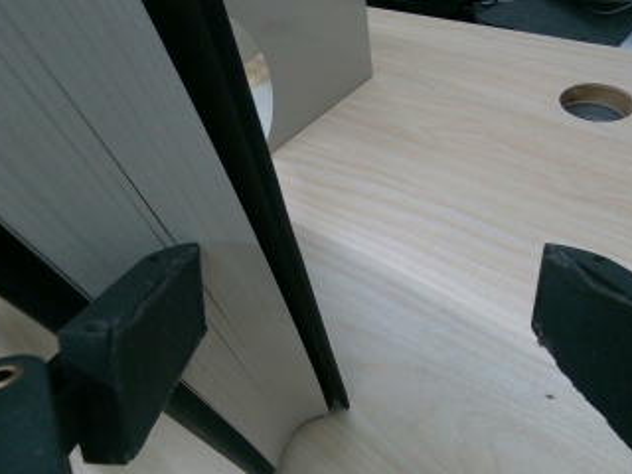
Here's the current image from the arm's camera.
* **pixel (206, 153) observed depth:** 9 cm
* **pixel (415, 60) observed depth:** 38 cm
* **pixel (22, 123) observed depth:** 7 cm
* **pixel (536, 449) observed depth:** 17 cm
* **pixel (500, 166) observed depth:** 28 cm
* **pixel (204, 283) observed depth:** 10 cm
